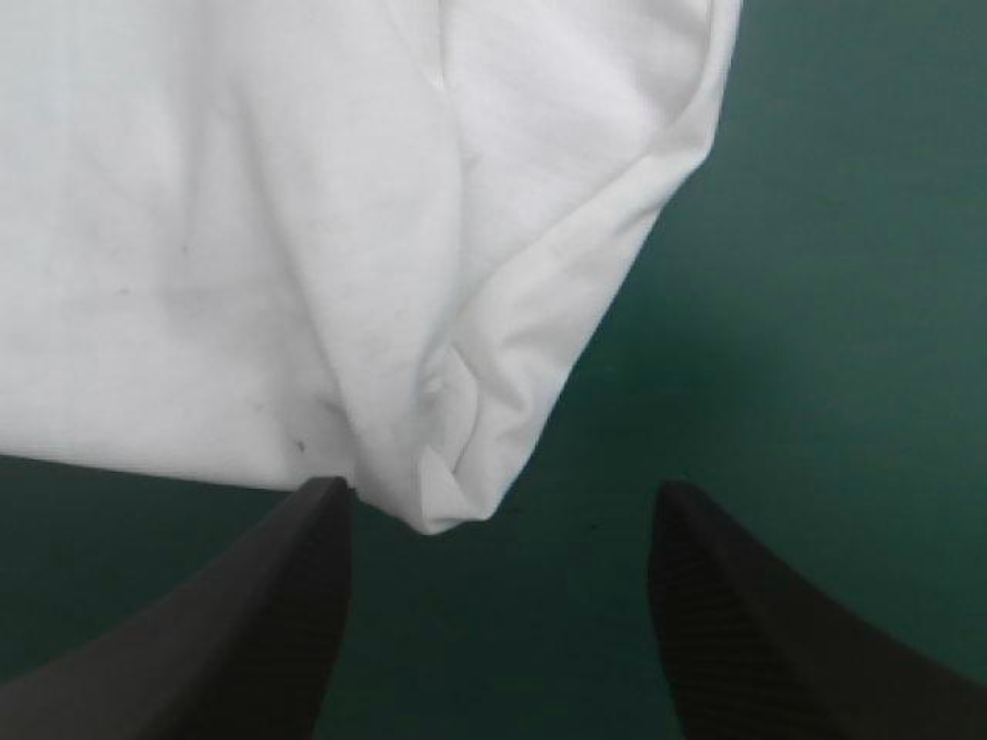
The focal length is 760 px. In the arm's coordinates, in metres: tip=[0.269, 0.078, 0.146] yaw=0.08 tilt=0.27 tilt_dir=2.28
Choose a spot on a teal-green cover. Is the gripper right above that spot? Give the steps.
Teal-green cover: at (835, 232)
Where the gripper would land: (531, 448)
Error right in the picture ≈ 0.064 m
Error up in the picture ≈ 0.049 m
Picture right, in the arm's axes = (cos(yaw), sin(yaw)) = (cos(0.08), sin(0.08)) = (0.997, 0.080)
Picture up, in the arm's axes = (-sin(yaw), cos(yaw)) = (-0.080, 0.997)
Move = error right × picture right + error up × picture up = 0.064 × (0.997, 0.080) + 0.049 × (-0.080, 0.997) = (0.060, 0.054) m
Target = tip + move = (0.269, 0.078) + (0.060, 0.054) = (0.329, 0.132) m
Distance to move = √(0.060² + 0.054²) = 0.081 m
Lined up (within 0.02 m)? 0.081 ≥ 0.02, so no
